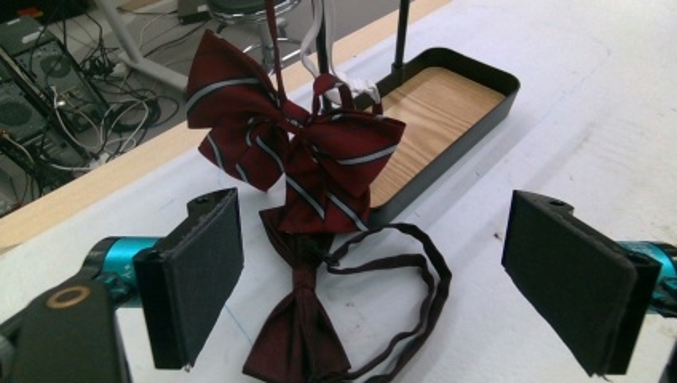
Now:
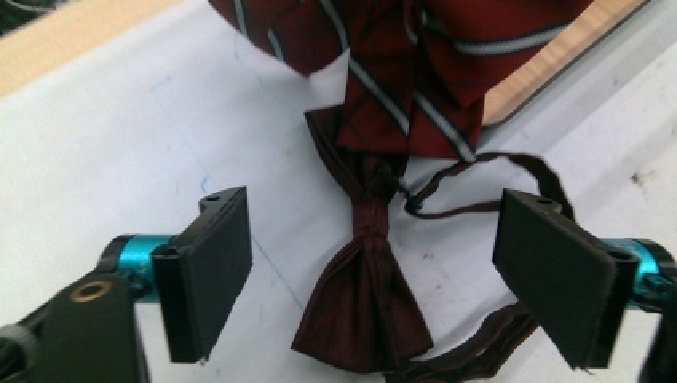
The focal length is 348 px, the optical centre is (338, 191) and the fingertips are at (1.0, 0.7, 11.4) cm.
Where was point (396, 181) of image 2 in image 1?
[319, 251]
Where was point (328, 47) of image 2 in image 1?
[273, 171]
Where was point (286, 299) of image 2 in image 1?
[245, 345]
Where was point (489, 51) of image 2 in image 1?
[357, 161]
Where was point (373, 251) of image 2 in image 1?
[302, 298]
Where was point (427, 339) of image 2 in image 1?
[345, 362]
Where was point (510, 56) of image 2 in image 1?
[372, 163]
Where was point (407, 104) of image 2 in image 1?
[323, 199]
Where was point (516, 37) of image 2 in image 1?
[370, 153]
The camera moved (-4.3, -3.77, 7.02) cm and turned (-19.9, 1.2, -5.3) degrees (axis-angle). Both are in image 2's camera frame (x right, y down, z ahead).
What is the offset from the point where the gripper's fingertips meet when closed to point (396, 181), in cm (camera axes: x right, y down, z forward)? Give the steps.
Same point in image 1: (319, 251)
Lens distortion: small
Without the rotation = (319, 251) rotated by (19.9, -1.2, 5.3) degrees = (312, 127)
Parallax in x = 312 − 396 = -84 px
Pixels from centre = 312 − 338 = -26 px
Depth = (focal length × move right − pixels from centre × move ahead) / parallax = (348 × (-4.3) − (-26) × 7.02) / (-84) = (-1496.4 − (-182.52)) / (-84) = -1313.88 / (-84) = 15.6 cm
Right of the camera = (x − centre x) × depth / focal length = (396 − 338) × 15.6 / 348 = 2.6 cm
Down from the camera = (y − centre y) × depth / focal length = (181 − 191) × 15.6 / 348 = -0.4 cm
Offset = (right, down, depth) − fingertips = (2.6, -0.4, 15.6) − (1.0, 0.7, 11.4) = (1.6, -1.1, 4.2) cm
Would closing now pinch that exact spot? no
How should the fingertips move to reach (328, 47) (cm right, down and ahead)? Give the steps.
Same point in image 1: (273, 171)
Lens distortion: small
Without the rotation = (273, 171) rotated by (19.9, -1.2, 5.3) degrees = (267, 35)
Parallax in x = 267 − 328 = -61 px
Pixels from centre = 267 − 338 = -71 px
Depth = (focal length × move right − pixels from centre × move ahead) / parallax = (348 × (-4.3) − (-71) × 7.02) / (-61) = (-1496.4 − (-498.42)) / (-61) = -997.98 / (-61) = 16.4 cm
Right of the camera = (x − centre x) × depth / focal length = (328 − 338) × 16.4 / 348 = -0.5 cm
Down from the camera = (y − centre y) × depth / focal length = (47 − 191) × 16.4 / 348 = -6.8 cm
Offset = (right, down, depth) − fingertips = (-0.5, -6.8, 16.4) − (1.0, 0.7, 11.4) = (-1.5, -7.5, 5.0) cm
Would closing now pinch that exact spot? no
